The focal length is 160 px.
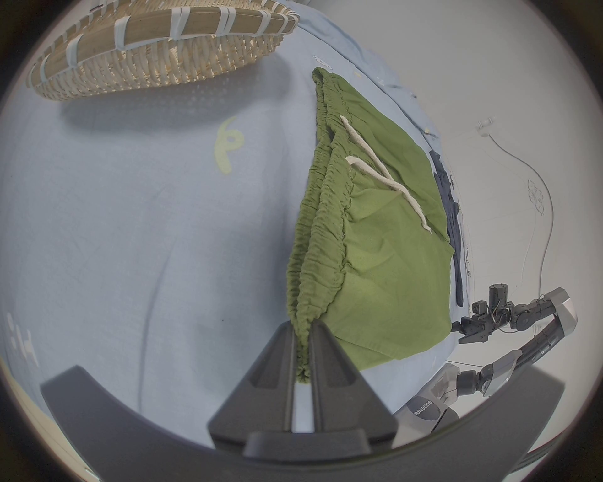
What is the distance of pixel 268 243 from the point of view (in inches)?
4.23

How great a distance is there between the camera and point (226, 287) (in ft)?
0.289

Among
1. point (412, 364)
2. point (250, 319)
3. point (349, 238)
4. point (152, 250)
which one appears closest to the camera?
point (152, 250)

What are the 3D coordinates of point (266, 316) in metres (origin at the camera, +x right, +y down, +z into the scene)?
(-0.023, 0.048, 0.097)

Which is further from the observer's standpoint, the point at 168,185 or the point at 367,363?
the point at 367,363

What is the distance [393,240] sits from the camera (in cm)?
16.1

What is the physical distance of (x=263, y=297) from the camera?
9.9 centimetres

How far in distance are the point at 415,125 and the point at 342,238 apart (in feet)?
2.809

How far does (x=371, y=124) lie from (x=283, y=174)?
0.144 meters

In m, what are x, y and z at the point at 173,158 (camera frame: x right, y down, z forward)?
(-0.083, -0.053, 0.081)

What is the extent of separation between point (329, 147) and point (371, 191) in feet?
0.188

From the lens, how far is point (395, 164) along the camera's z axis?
19.2 cm

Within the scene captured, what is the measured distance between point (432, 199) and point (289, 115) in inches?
10.25

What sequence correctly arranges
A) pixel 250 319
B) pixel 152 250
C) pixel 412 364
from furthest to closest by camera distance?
pixel 412 364 → pixel 250 319 → pixel 152 250

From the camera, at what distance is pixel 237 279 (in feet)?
0.303

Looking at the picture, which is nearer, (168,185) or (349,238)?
(168,185)

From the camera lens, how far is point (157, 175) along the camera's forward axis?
7.5 centimetres

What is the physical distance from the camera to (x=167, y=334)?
0.065 metres

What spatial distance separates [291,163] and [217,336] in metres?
0.138

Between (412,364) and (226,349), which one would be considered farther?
(412,364)

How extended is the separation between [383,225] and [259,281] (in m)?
0.130

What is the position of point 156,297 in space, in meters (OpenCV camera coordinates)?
(-0.078, 0.030, 0.066)

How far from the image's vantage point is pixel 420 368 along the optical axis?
21.1 centimetres
